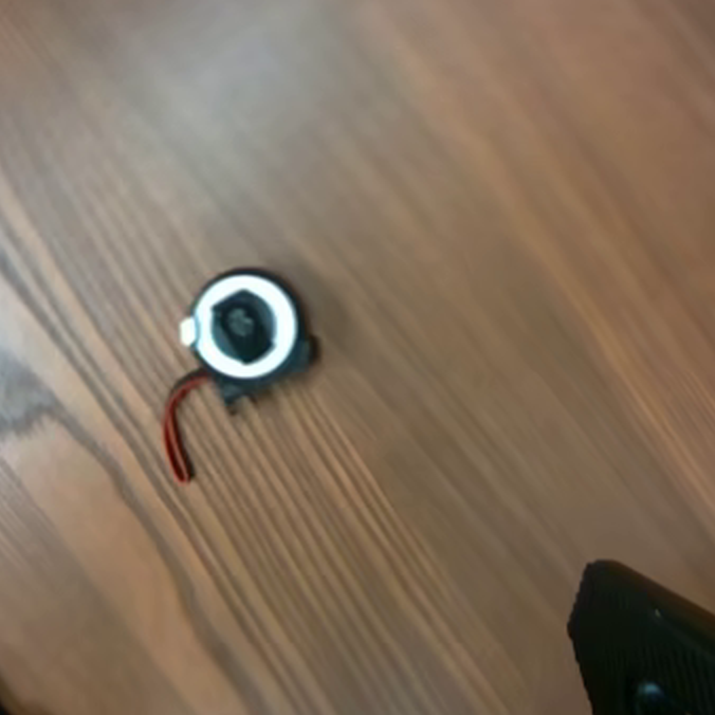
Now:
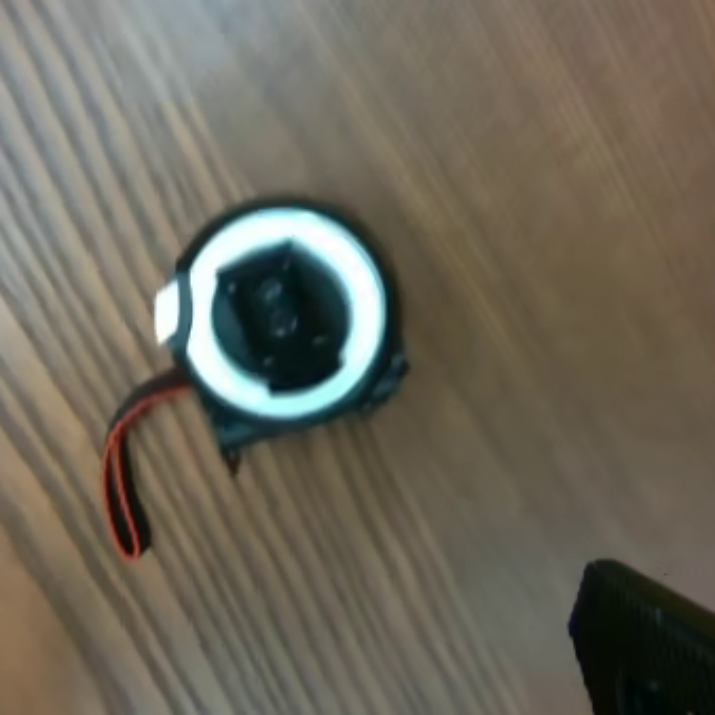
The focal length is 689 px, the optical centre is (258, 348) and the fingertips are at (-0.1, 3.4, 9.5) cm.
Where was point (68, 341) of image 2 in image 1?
[139, 361]
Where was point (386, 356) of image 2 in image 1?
[298, 339]
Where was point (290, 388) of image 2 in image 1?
[252, 359]
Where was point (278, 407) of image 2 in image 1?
[248, 371]
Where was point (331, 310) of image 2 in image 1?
[267, 319]
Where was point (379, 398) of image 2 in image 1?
[303, 364]
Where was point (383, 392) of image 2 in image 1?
[302, 360]
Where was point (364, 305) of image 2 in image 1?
[284, 315]
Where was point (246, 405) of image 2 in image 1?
[232, 372]
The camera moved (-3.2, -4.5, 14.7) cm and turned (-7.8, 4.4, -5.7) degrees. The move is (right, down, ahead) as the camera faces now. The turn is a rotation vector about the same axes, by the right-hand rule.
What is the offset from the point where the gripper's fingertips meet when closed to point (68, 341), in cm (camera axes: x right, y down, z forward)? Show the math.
In image 1: (139, 361)
Lens distortion: small
With the camera's turn undone = (139, 361) rotated by (7.8, -4.4, 5.7) degrees = (87, 251)
Disparity in y = 251 - 341 = -90 px
Pixels from centre = 251 - 348 = -97 px
Depth = (focal length × move down - pixels from centre × move ahead) / disparity = (689 × (-4.5) - (-97) × 14.7) / (-90) = (-3100.5 - (-1425.9)) / (-90) = -1674.6 / (-90) = 18.6 cm
Right of the camera = (x - centre x) × depth / focal length = (68 - 258) × 18.6 / 689 = -5.1 cm
Down from the camera = (y - centre y) × depth / focal length = (341 - 348) × 18.6 / 689 = -0.2 cm
From the fingertips = (right, down, depth) - fingertips = (-5.1, -0.2, 18.6) - (-0.1, 3.4, 9.5) = (-5.0, -3.6, 9.1) cm
Would closing now pinch that exact spot? no
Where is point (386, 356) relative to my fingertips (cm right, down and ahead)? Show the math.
In image 1: (298, 339)
Lens distortion: small
With the camera's turn undone = (298, 339) rotated by (7.8, -4.4, 5.7) degrees = (251, 246)
Disparity in x = 251 - 386 = -135 px
Pixels from centre = 251 - 258 = -7 px
Depth = (focal length × move right - pixels from centre × move ahead) / disparity = (689 × (-3.2) - (-7) × 14.7) / (-135) = (-2204.8 - (-102.9)) / (-135) = -2101.9 / (-135) = 15.6 cm
Right of the camera = (x - centre x) × depth / focal length = (386 - 258) × 15.6 / 689 = 2.9 cm
Down from the camera = (y - centre y) × depth / focal length = (356 - 348) × 15.6 / 689 = 0.2 cm
From the fingertips = (right, down, depth) - fingertips = (2.9, 0.2, 15.6) - (-0.1, 3.4, 9.5) = (3.0, -3.2, 6.1) cm
Would closing now pinch that exact spot? no
